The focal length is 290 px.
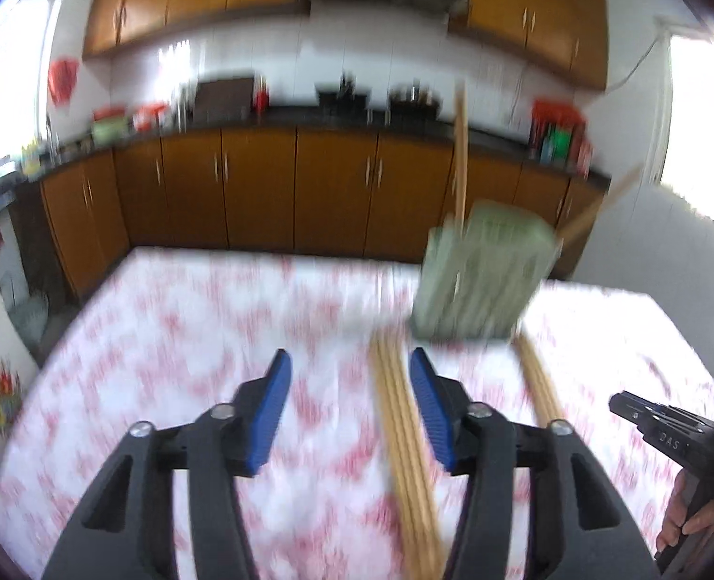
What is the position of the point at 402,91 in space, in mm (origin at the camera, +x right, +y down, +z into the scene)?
(238, -1018, 1224)

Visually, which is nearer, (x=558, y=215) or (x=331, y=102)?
(x=331, y=102)

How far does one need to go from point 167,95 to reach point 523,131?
8.163 feet

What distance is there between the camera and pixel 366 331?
31.5 cm

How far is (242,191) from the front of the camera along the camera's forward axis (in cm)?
127.6

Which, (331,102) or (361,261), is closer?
(331,102)

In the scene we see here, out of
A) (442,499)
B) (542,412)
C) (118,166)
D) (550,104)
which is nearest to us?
(442,499)

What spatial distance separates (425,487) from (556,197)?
1.703 meters

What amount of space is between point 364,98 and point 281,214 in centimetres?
73.3

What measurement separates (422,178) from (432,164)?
0.083 m

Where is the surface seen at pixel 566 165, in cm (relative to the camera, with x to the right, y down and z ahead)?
(140.8, -82.5, 143.6)

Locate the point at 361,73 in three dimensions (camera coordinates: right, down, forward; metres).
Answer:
(0.034, -1.296, 1.389)

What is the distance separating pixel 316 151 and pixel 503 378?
120.8cm

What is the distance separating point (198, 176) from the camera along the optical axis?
1.205 meters

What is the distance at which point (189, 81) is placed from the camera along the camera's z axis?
125.7 centimetres

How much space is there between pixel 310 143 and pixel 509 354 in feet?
3.909

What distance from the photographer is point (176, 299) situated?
31.1cm

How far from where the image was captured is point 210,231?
54.80 inches

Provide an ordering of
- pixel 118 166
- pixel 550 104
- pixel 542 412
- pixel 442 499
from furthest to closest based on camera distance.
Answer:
1. pixel 550 104
2. pixel 118 166
3. pixel 542 412
4. pixel 442 499

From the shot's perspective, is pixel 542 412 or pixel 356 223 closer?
pixel 542 412

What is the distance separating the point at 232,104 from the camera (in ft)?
4.546

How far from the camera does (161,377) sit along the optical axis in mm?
221

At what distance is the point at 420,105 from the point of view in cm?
121.7
